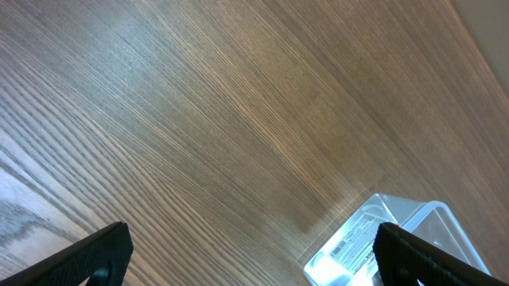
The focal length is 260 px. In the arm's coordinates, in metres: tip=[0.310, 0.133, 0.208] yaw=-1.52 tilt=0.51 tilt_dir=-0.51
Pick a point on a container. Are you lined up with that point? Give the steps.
Container: at (342, 265)
Going straight down, the gripper lands at: (200, 166)
Gap right in the picture ≈ 0.158 m
Gap up in the picture ≈ -0.115 m
Picture right, in the arm's axes = (cos(yaw), sin(yaw)) = (cos(-1.52), sin(-1.52)) = (0.051, -0.999)
Picture up, in the arm's axes = (-sin(yaw), cos(yaw)) = (0.999, 0.051)
Move = gap right · picture right + gap up · picture up = 0.158 · (0.051, -0.999) + (-0.115) · (0.999, 0.051) = (-0.107, -0.164) m
Goal = tip + move = (0.310, 0.133) + (-0.107, -0.164) = (0.203, -0.031) m
Length of the move = √((-0.107)² + (-0.164)²) = 0.196 m
Lined up (within 0.02 m)? 0.196 ≥ 0.02, so no
